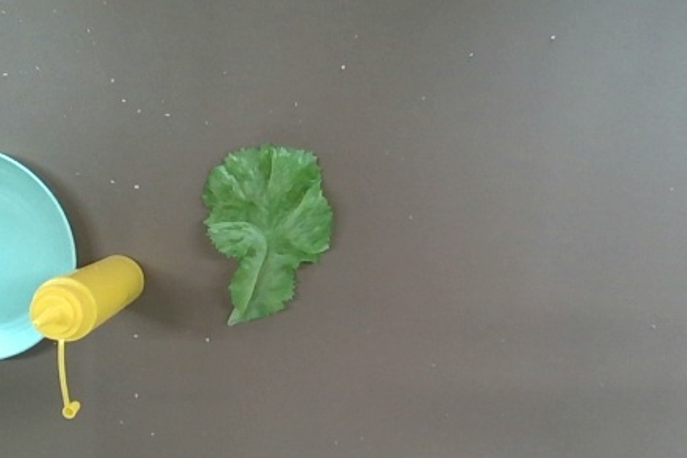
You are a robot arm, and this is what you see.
If this photo were placed immediately to the left of another photo, would the yellow squeeze bottle at 77,302 be closer to the join than to this photo's outer edge? Return JSON.
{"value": "no"}
If the yellow squeeze bottle at 77,302 should be pushed away from the lettuce leaf at 267,221, do the fingers go on its left or right side in the camera image? Return JSON.
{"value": "right"}
